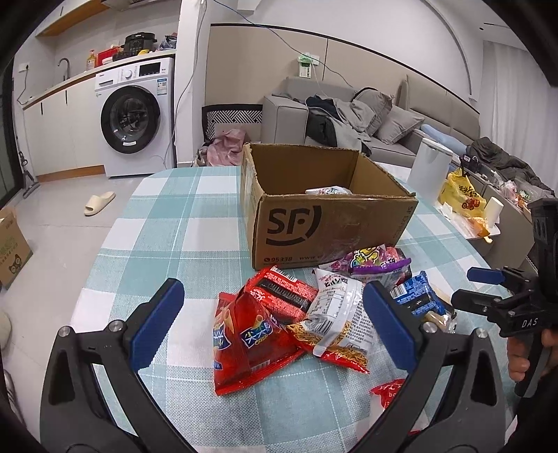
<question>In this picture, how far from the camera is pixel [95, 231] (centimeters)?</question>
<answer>111.7 centimeters</answer>
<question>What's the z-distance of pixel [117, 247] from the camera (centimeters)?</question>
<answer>31.3 centimeters</answer>
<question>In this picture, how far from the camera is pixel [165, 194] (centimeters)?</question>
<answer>47.0 centimeters</answer>
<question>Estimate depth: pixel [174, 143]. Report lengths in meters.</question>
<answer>1.787 meters</answer>
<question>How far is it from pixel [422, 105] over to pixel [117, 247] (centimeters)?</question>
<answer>348.1 centimeters</answer>
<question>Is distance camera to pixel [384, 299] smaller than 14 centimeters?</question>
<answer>yes</answer>
